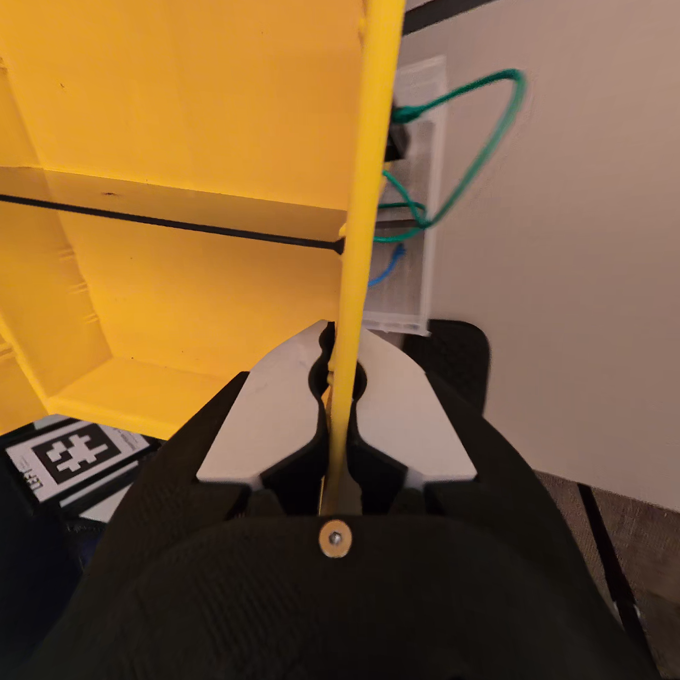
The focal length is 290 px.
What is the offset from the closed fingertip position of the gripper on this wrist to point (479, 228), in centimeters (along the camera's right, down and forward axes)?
(18.6, -14.1, 23.4)

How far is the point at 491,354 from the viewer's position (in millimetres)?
410

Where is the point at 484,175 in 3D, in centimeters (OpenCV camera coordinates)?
(18.3, -20.8, 36.1)

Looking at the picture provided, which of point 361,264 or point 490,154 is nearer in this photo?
point 361,264

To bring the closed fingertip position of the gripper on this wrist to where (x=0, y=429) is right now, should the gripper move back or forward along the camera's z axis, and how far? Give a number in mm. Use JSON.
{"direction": "forward", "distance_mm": 23}

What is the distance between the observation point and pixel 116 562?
0.166 ft

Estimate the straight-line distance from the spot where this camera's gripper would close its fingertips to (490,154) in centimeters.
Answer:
35.5

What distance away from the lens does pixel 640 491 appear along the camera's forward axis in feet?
1.187

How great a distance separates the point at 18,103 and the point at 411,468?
245mm

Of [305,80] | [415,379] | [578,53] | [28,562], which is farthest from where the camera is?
[28,562]

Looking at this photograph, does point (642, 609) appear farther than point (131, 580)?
Yes

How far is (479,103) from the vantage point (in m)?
0.346

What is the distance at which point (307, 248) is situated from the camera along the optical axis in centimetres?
15.6

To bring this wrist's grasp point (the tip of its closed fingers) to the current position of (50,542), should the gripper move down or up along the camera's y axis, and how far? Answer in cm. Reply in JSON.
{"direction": "down", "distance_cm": 55.6}

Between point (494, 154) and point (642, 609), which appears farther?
point (642, 609)

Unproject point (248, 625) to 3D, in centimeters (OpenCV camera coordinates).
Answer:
(-1.3, 4.1, 4.1)

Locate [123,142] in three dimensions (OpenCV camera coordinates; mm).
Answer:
(-111, -101, 146)

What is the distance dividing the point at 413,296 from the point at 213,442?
1.352 ft

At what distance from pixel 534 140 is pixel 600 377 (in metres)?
0.294

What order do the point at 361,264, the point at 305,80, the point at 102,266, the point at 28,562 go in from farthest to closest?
1. the point at 28,562
2. the point at 102,266
3. the point at 305,80
4. the point at 361,264

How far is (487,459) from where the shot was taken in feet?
0.222

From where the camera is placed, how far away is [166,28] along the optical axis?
0.122 metres

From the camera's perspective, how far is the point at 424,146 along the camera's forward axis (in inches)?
15.27

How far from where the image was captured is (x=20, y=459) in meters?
0.756

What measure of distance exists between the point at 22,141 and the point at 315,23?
16.2 cm

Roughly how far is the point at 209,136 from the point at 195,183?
0.078 ft

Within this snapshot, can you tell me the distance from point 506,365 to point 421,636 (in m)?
0.428
